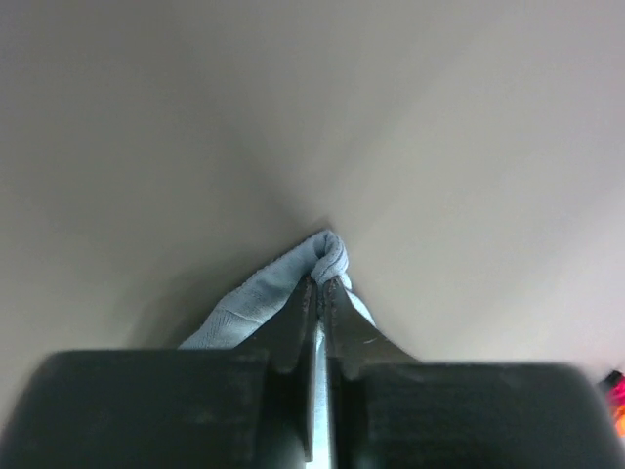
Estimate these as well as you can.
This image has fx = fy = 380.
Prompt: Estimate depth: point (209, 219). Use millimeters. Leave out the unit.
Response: 120

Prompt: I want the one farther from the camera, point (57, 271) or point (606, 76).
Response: point (606, 76)

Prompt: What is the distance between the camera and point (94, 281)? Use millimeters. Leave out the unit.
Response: 111

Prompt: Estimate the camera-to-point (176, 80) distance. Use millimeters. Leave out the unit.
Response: 97

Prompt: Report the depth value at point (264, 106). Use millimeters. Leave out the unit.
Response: 112

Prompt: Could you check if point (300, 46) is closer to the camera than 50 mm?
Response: No.

